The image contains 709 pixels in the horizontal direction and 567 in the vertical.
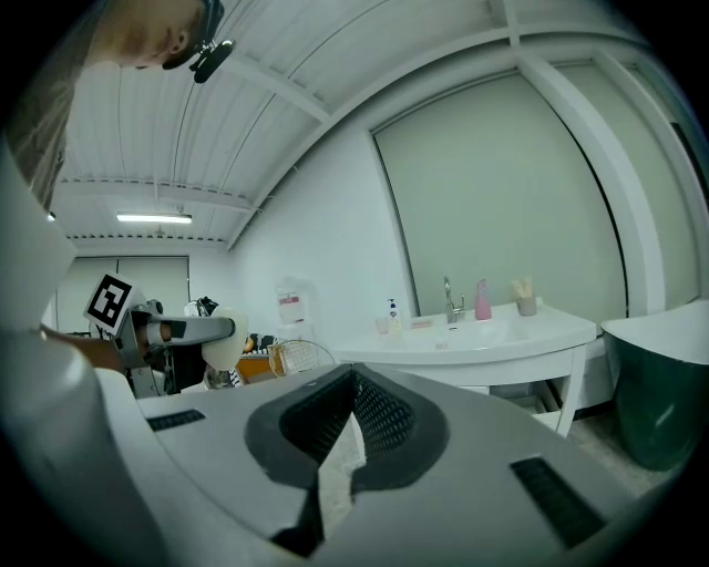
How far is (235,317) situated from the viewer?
203mm

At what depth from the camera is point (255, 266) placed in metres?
2.88

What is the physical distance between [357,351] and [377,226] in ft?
3.01

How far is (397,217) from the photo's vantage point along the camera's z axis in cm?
126.9

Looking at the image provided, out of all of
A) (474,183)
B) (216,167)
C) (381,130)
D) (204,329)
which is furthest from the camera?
(216,167)

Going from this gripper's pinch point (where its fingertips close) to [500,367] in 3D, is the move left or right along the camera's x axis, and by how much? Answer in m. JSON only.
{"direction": "right", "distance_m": 0.507}

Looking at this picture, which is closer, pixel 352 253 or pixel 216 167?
pixel 352 253

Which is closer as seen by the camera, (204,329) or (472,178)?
(204,329)

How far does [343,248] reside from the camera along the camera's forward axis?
4.836 feet

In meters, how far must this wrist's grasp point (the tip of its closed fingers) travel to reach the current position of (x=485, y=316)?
0.95

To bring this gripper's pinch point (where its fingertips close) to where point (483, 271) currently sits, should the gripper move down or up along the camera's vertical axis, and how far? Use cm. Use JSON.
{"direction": "up", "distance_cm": 11.8}

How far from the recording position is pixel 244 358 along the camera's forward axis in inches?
70.68

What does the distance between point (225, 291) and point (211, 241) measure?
4.761 ft

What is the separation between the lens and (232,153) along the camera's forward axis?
5.167 ft

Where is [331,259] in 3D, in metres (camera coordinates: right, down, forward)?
(-0.218, -0.212, 1.574)

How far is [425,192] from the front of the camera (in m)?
1.14

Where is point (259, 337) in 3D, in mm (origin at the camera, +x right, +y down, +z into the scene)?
(-1793, 1048, 2833)

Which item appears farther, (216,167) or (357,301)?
(216,167)

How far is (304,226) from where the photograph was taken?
6.062 ft

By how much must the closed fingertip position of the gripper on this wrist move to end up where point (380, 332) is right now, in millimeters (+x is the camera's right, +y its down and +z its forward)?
(178, 283, 961)

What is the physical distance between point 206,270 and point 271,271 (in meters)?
2.90

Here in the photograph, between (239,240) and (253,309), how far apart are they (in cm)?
186.0

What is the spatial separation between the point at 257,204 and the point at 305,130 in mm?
1540

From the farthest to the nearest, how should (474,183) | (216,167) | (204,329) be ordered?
1. (216,167)
2. (474,183)
3. (204,329)

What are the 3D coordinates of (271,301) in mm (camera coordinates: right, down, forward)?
(-1290, 311, 2445)

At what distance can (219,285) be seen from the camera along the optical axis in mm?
3763

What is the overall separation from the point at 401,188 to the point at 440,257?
26.04 inches
